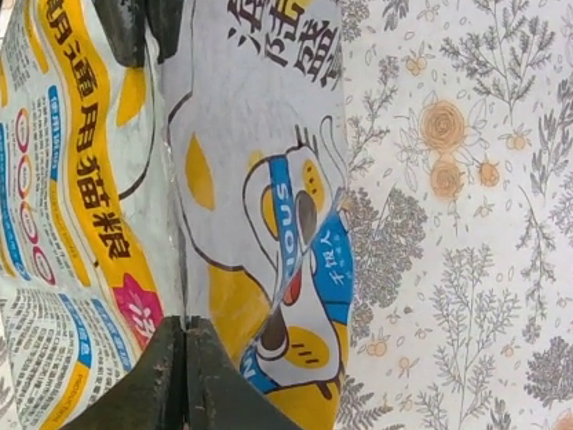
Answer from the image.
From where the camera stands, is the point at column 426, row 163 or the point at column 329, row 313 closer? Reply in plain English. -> Pretty sure it's the point at column 329, row 313.
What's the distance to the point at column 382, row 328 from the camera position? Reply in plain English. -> Approximately 0.473 metres.
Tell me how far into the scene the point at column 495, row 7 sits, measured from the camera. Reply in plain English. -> 0.513 metres or so.
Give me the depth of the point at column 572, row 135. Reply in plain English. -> The depth is 0.540 metres.
